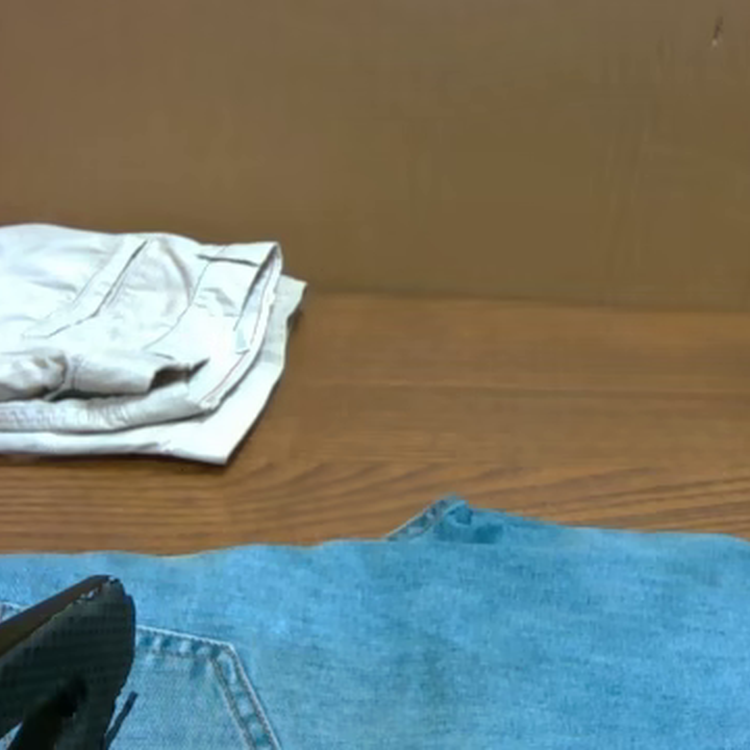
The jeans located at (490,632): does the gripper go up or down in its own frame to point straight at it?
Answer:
In the gripper frame, the vertical direction toward the jeans located at (490,632) is down.
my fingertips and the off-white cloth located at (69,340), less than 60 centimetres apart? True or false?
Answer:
true
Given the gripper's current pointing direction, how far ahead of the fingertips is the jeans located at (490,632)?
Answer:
5.9 inches.
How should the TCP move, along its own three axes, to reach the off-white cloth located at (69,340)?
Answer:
You'd move 9.5 inches to the left, 3.6 inches down and 12.4 inches forward.
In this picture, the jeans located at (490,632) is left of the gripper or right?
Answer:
Should be right.
